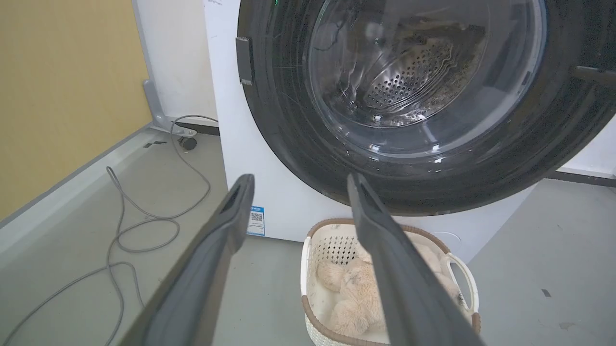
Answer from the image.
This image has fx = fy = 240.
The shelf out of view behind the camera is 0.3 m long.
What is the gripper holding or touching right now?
The gripper doesn't appear to be holding anything, as its fingers are open.

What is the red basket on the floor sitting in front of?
The basket is actually white or cream with brown trim, and it sits in front of the big white machine.

When you look at this picture and think about how far things are from the camera, which would you say is nearer, pixel x=389, y=137 or pixel x=102, y=33? Tell me briefly.
Pixel x=389, y=137 sits closer.

How far back from the lens is pixel x=180, y=94? Tell me briefly.
The camera is 998 mm from pixel x=180, y=94.

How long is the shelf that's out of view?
0.3 m

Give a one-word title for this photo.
Laundry

Checking: how far is the spot at x=288, y=143 from my camera right now? Tell me briefly.
Approximately 407 mm.

